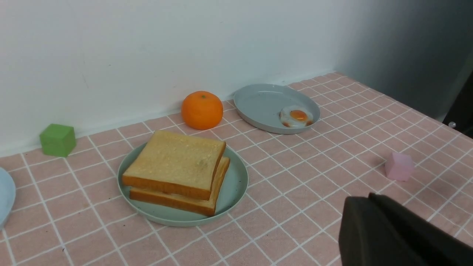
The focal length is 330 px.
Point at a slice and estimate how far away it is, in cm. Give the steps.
Location: (173, 168)
Edge pixels: (137, 156), (216, 171)
Size in pixels = √((216 - 137)² + (171 - 156)²) = 80 px
Physical size ≈ 11.2 cm
Depth = focal length · physical size / size in pixels = 330 · 11.2 / 80 = 46.2 cm
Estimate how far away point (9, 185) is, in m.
0.436
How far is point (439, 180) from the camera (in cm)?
63.5
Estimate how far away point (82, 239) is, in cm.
40.9
